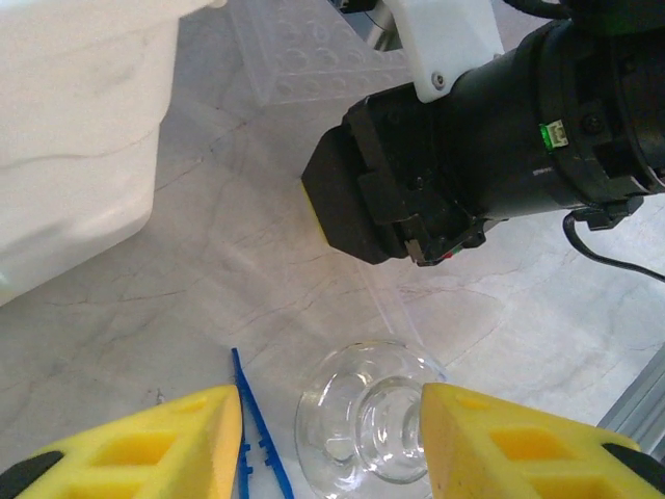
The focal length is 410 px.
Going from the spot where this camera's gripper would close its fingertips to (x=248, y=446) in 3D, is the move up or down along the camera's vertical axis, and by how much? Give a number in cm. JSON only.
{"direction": "down", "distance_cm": 5.8}

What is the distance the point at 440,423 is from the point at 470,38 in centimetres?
13.1

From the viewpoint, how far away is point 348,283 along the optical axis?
23.7cm

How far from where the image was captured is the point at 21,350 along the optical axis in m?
0.18

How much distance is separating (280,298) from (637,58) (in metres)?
0.17

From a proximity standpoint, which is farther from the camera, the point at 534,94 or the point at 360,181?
the point at 360,181

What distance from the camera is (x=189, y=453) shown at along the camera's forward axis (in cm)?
6.2

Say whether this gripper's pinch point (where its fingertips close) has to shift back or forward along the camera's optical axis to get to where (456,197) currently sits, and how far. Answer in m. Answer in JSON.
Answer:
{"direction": "forward", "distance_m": 0.054}

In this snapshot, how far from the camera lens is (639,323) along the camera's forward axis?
305mm

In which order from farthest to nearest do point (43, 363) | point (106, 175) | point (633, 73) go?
point (43, 363) > point (106, 175) > point (633, 73)

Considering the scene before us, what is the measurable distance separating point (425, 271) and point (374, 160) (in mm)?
134

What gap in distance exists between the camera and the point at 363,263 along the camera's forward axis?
9.57 inches

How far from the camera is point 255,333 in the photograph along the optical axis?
0.21m

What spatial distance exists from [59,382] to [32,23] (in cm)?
17.3

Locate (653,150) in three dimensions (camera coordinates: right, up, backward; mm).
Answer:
(81, 25, -100)

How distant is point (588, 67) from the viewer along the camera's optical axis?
0.10 meters

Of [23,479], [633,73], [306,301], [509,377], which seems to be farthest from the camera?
[509,377]

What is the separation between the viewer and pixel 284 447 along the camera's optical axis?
0.20 m

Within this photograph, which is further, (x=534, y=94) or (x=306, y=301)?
(x=306, y=301)

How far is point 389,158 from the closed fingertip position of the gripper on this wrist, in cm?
8.0

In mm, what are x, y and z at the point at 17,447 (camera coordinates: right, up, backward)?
(-128, -82, -168)

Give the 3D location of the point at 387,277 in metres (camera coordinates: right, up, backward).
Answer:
(0.036, -0.016, -0.246)

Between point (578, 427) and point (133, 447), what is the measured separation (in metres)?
0.08

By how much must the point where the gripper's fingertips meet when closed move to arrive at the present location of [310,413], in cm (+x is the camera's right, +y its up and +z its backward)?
(-0.9, -4.7, -11.4)

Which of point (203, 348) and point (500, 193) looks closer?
point (500, 193)

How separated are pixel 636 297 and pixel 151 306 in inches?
13.54

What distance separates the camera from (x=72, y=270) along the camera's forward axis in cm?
19.3
